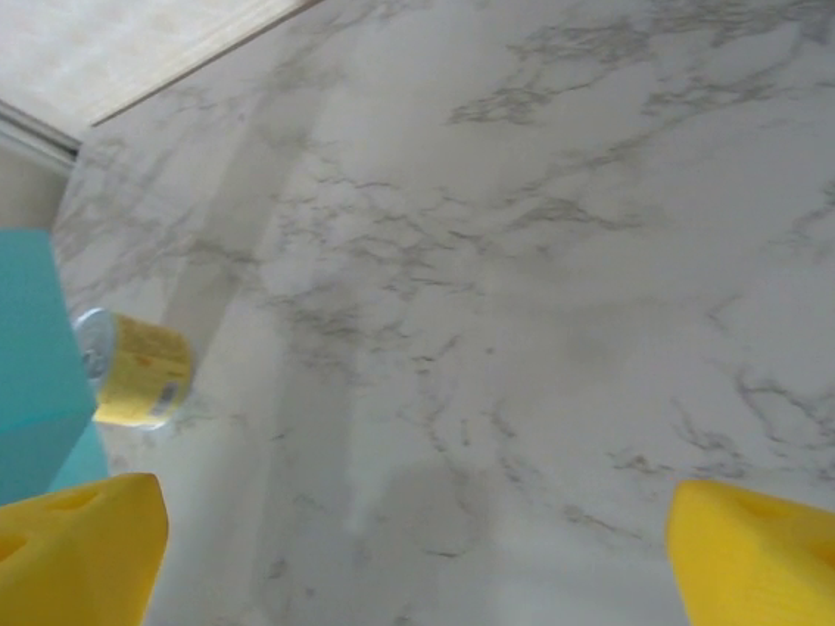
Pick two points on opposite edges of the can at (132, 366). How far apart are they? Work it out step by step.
True size ~ 7.4 cm
Endpoints: (132, 318), (132, 426)
Size in pixels = 426 - 318 = 108 px
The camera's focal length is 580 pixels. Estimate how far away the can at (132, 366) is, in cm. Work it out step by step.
Distance = focal length * true size / size in pixels = 580 * 7.4 / 108 = 39.7 cm
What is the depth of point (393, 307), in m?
0.325
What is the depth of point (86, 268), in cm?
58.2
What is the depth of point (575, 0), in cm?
32.4
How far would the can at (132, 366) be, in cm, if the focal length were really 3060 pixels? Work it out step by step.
Distance = focal length * true size / size in pixels = 3060 * 7.4 / 108 = 209.7 cm
